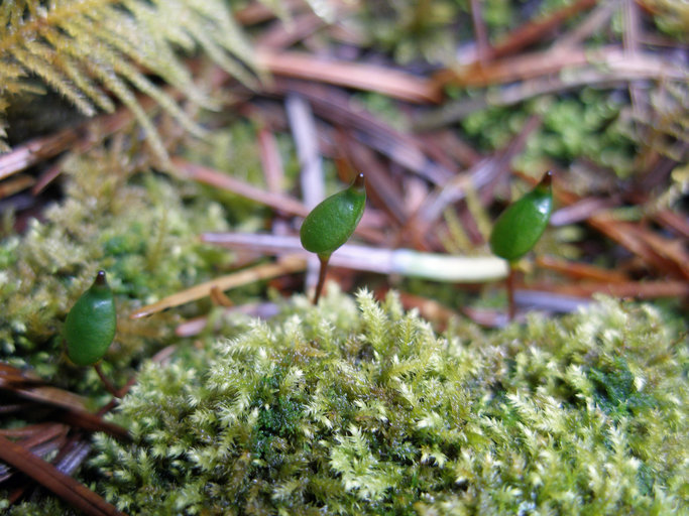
Can you measure the thin stem located at 510,293 to the green moss capsule located at 91,324 (centimeters)? Roughly is fine. Tell me briefly. Around 3cm, point to point.
Taking depth into account, what's the distance between the spot at 676,90 and the spot at 197,141 (centimeters)? Roughly is fine. Tell me briefly. Roughly 4cm in a straight line.
Could you check if the thin stem located at 510,293 is closer to the camera than 1.9cm? Reply YES or NO. NO
I need to know if the brown twig located at 349,75 is closer than 10cm to the camera. Reply YES or NO. YES
If you stretched a string from the small green plant located at 522,229 straight to the brown twig located at 349,75, how long would it be (centimeters)? Roughly is fine. Tell me briefly. Somewhere around 3cm.
What is the Euclidean distance between the spot at 165,429 and the spot at 400,180 (centimeters)? Roughly is fine. Answer in a sentence. That's roughly 3cm.
How far is the small green plant located at 522,229 from where the picture was taken (centimeters)? Roughly is fine. Tell me briefly. 4cm, roughly.
